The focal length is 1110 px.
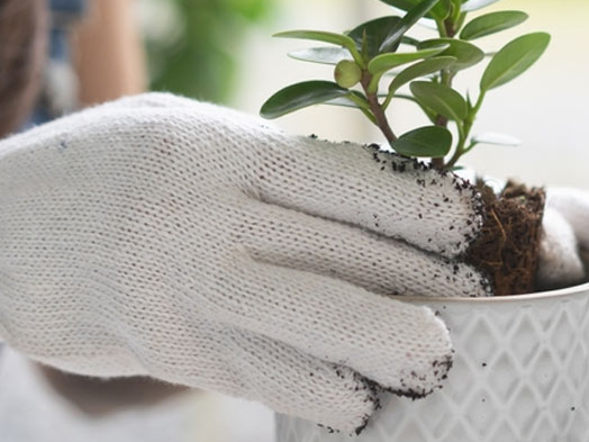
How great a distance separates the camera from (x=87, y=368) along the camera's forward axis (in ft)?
1.69

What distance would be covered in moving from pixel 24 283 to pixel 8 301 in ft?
0.05

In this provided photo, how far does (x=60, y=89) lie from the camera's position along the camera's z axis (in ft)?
3.19

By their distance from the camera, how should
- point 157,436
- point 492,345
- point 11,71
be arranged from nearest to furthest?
1. point 492,345
2. point 11,71
3. point 157,436

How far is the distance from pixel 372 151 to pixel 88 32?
70 centimetres

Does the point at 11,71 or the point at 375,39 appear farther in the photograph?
the point at 11,71

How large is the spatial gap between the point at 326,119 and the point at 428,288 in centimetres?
186

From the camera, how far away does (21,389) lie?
2647 millimetres

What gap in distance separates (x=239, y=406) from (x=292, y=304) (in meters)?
2.05

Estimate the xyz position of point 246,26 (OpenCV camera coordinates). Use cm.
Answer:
(-9, -38, 218)

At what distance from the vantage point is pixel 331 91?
0.46 m

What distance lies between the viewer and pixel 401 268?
1.46ft

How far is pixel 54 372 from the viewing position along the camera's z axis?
0.95m

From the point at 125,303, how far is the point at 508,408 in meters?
0.17

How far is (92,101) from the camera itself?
109 cm

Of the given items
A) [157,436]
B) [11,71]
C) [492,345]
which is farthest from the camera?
[157,436]

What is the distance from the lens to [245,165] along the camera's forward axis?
1.50ft

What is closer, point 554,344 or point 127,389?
point 554,344

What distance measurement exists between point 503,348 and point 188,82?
178cm

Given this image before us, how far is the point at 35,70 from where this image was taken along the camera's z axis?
849mm

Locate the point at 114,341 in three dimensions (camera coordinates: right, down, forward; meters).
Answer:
(-0.08, 0.05, 0.50)

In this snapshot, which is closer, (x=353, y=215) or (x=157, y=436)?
(x=353, y=215)

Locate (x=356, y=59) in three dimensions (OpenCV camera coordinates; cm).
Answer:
(3, -7, 45)
